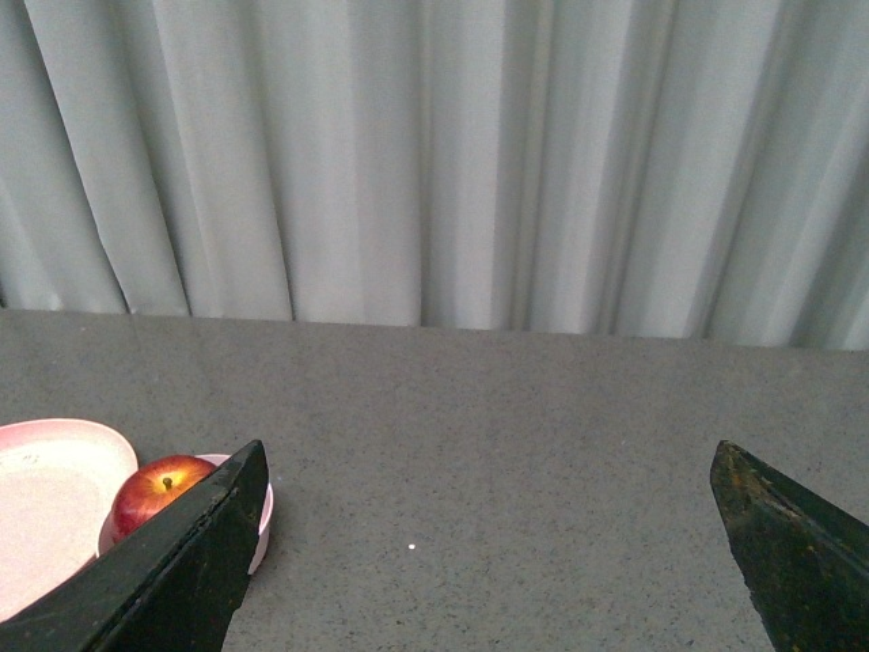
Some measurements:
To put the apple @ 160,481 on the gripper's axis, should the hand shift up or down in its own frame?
down
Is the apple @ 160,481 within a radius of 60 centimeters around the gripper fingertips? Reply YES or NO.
YES
